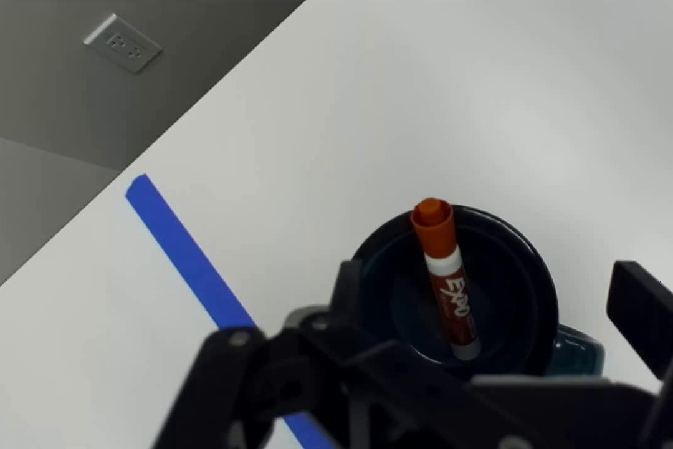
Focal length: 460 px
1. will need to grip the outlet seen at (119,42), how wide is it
69 mm
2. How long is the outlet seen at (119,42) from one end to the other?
102 mm
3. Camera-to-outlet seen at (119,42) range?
774 mm
